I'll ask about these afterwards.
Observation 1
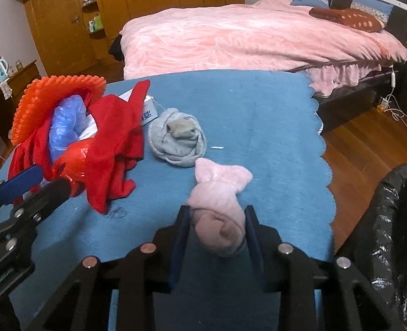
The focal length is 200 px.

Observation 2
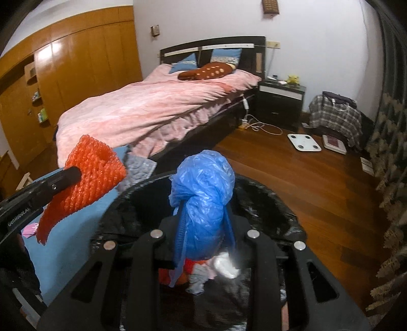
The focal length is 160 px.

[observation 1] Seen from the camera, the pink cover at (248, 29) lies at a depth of 0.52 m.
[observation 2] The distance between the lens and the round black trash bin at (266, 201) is 0.27 m.
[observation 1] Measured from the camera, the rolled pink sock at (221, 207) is 0.11 m away.
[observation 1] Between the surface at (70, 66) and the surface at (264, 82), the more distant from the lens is the surface at (70, 66).
